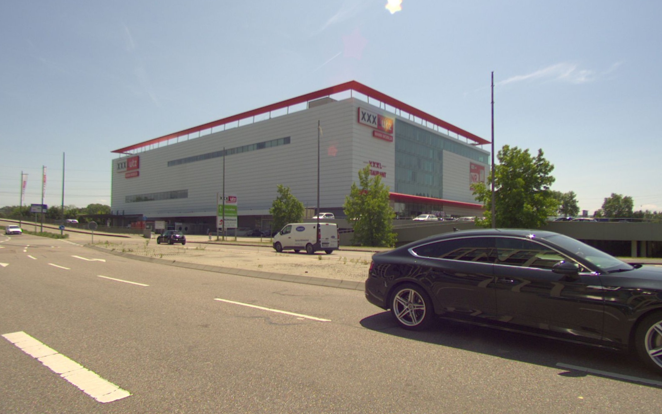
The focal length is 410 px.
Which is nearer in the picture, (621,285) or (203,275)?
(621,285)

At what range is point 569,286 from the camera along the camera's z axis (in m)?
4.43

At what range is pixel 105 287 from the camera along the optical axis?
375 inches

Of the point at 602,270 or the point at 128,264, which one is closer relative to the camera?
the point at 602,270

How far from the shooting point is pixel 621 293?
420 centimetres

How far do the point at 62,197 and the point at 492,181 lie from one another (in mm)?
54814

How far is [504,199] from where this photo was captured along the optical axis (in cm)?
3140

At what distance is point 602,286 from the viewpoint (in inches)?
168

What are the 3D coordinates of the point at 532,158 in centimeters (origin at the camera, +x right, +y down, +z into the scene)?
(1470, -342, 3091)

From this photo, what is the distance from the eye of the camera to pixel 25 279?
1096cm

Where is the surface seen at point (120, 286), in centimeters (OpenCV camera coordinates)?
(-510, 188, 974)

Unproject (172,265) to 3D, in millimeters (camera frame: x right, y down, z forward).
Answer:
(-5973, 2142, 15234)

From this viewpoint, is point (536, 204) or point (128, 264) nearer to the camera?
point (128, 264)

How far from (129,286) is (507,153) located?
28895 mm

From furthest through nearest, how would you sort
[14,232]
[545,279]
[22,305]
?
[14,232], [22,305], [545,279]

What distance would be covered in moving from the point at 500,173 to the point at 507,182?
99 cm

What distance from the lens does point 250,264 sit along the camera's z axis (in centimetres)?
1469

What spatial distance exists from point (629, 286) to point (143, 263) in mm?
16387

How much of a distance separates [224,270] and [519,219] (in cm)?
2325

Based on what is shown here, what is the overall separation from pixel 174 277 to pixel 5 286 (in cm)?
397

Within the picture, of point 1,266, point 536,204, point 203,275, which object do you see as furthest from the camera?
point 536,204

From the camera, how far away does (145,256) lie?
18.4 metres

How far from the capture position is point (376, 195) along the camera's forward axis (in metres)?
40.8
